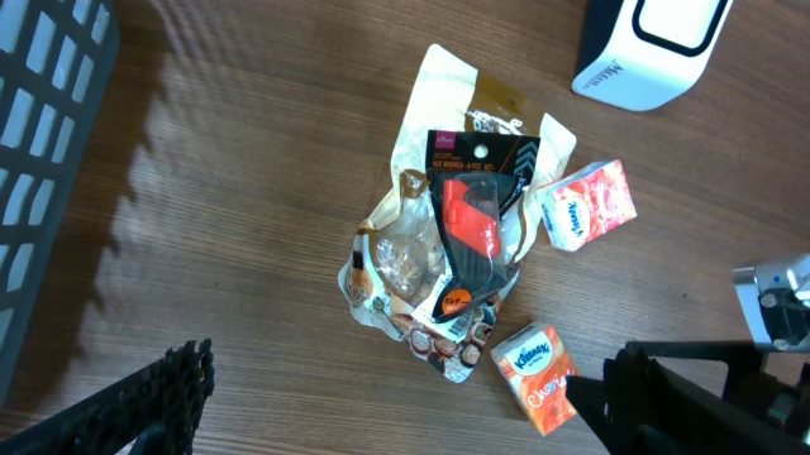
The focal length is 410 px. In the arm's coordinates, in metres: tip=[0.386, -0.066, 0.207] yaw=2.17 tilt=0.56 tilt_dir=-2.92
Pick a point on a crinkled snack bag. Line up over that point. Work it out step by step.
Crinkled snack bag: at (395, 277)
Spot straight below the gripper: (336, 290)
Offset right in the picture ~ 0.039 m
Offset up in the picture ~ 0.012 m
Picture right, in the arm's axes = (cos(yaw), sin(yaw)) = (cos(2.17), sin(2.17)) = (-0.564, 0.826)
Picture up, in the arm's axes = (-sin(yaw), cos(yaw)) = (-0.826, -0.564)
Move = offset right * picture right + offset up * picture up = 0.039 * (-0.564, 0.826) + 0.012 * (-0.826, -0.564) = (-0.032, 0.025) m
Target = tip + move = (0.386, -0.066) + (-0.032, 0.025) = (0.354, -0.041) m
Length of the move = sqrt((-0.032)**2 + 0.025**2) = 0.041 m
Lined up before moving (within 0.02 m)? 0.041 >= 0.02, so no
